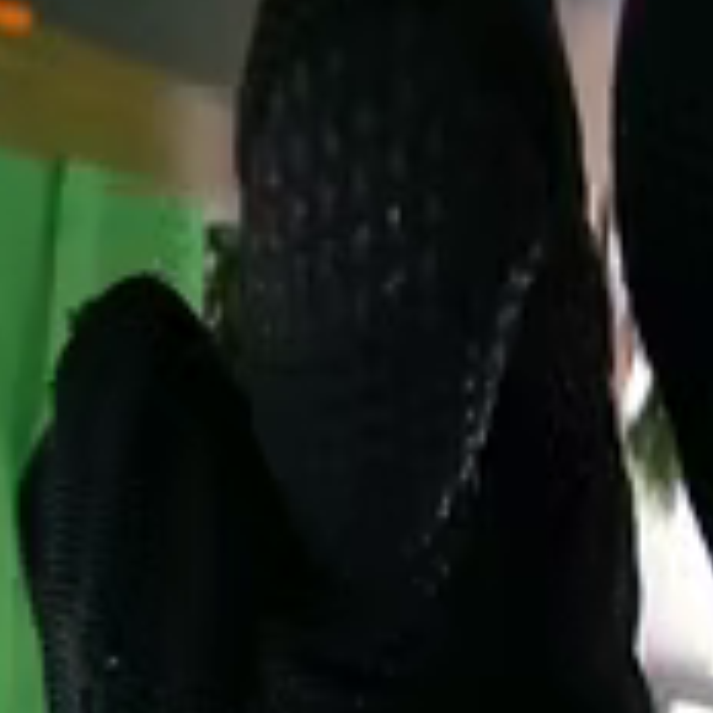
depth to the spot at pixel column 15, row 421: 1.212 m
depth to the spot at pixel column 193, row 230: 1.564 m
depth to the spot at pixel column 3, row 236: 1.197 m
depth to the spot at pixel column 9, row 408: 1.203 m
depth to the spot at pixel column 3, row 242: 1.197 m
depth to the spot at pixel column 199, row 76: 0.344 m
